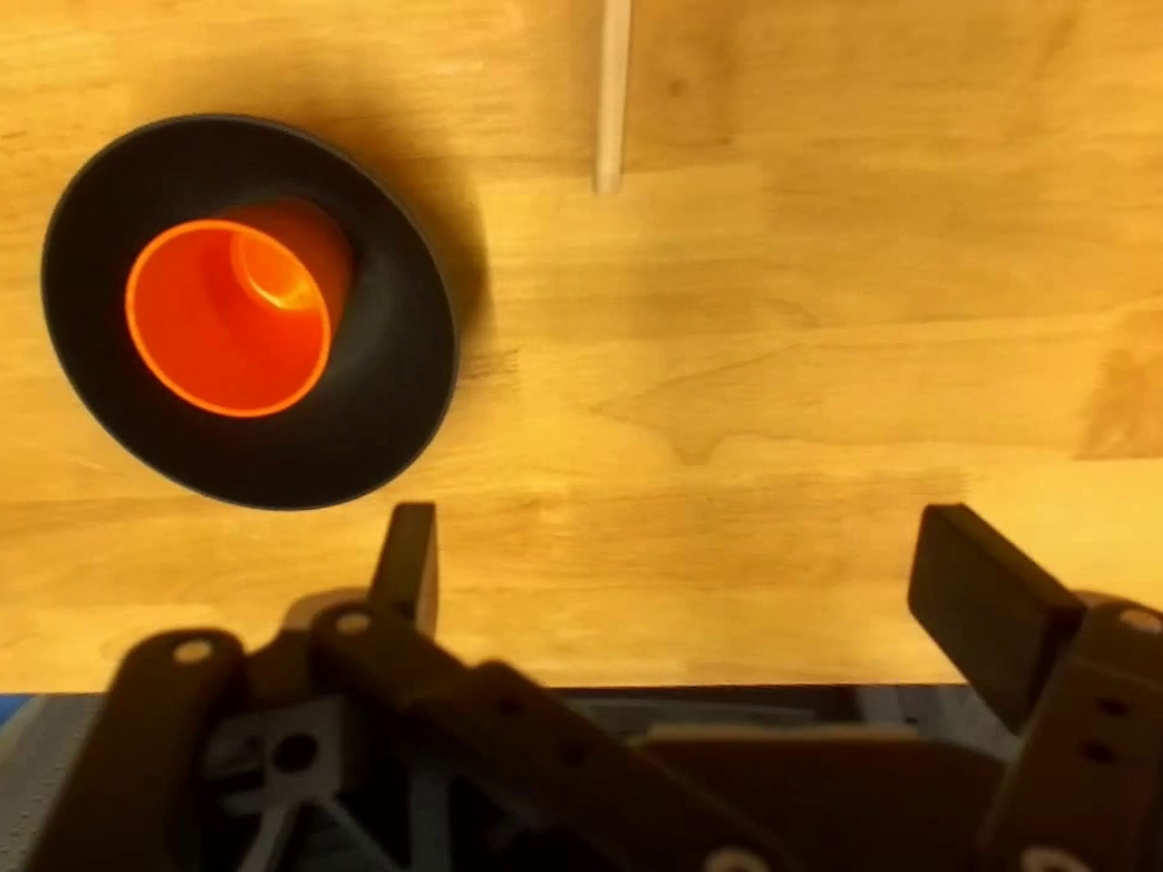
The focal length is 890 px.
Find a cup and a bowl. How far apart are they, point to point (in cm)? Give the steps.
Cup: at (227, 322), depth ≈ 39.6 cm
Bowl: at (383, 400), depth ≈ 42.1 cm
Gap across the image ≈ 7.4 cm
Depth gap = 42.1 − 39.6 = 2.5 cm
Total distance = √(gap across the image² + depth gap²) = √(7.4² + 2.5²) = 7.8 cm
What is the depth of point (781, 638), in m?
0.500
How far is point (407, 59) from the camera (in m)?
0.364
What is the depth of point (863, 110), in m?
0.359
